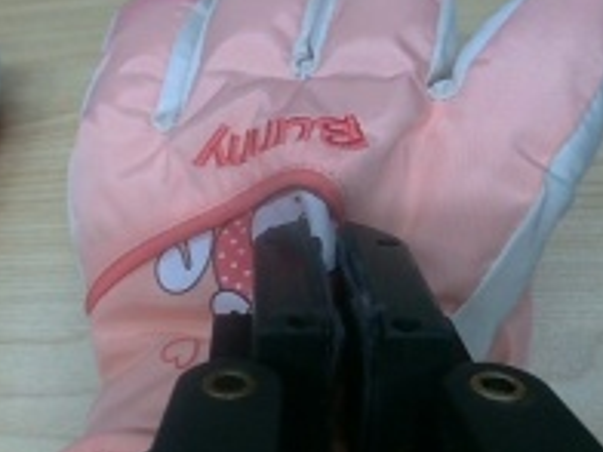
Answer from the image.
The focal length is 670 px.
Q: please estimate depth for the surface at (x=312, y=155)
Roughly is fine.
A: I'd say 11 cm.
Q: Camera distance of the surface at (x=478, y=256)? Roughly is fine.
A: Its depth is about 11 cm.
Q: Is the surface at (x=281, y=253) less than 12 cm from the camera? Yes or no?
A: yes
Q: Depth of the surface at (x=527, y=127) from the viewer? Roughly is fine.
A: Roughly 12 cm.
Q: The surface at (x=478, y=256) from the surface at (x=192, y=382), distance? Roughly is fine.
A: The distance is about 6 cm.
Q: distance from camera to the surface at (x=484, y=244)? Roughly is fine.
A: Approximately 11 cm.
